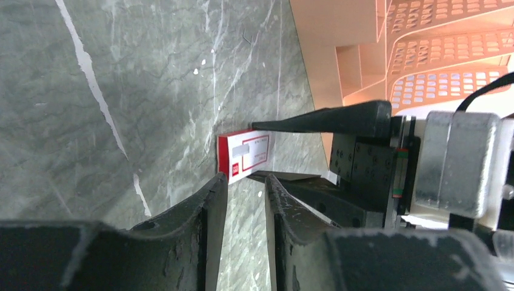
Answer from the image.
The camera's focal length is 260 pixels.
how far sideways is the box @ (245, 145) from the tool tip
Something like 0.4 cm left.
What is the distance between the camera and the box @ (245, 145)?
Depth: 21.9 cm.
